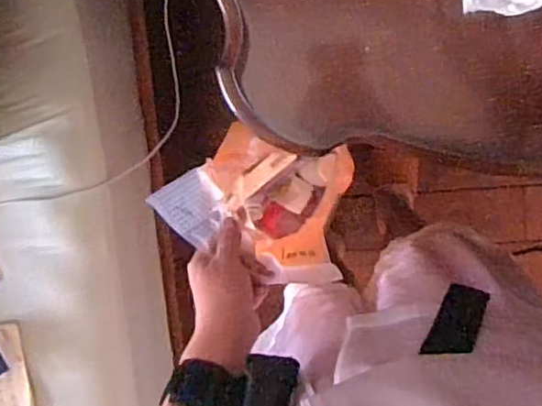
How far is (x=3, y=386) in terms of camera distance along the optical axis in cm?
83.2

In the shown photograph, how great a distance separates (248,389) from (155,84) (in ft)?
1.895

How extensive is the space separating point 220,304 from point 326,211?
8.26 inches

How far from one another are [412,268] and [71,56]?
50.0cm

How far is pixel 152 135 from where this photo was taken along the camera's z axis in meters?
0.904

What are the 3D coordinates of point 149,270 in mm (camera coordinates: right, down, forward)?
(-179, 95, 882)

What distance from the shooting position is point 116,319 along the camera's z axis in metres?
0.812

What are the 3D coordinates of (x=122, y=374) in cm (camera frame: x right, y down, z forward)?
(-20.0, 22.5, 82.0)

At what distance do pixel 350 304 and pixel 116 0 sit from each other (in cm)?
54.2

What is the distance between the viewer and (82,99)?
0.748 meters

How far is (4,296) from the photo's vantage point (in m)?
0.807

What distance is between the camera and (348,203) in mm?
1210

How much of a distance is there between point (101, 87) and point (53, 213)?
0.178m

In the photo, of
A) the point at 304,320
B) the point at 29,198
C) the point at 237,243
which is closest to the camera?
the point at 237,243

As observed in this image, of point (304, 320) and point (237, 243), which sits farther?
point (304, 320)

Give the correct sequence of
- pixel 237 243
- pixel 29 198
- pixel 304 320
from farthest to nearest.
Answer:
pixel 29 198
pixel 304 320
pixel 237 243

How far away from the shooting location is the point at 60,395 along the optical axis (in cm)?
82.7

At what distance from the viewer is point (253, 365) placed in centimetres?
46.3

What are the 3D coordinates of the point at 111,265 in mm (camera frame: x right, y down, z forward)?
(-214, 79, 798)

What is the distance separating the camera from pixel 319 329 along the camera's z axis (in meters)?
0.598

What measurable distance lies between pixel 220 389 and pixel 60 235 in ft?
1.342
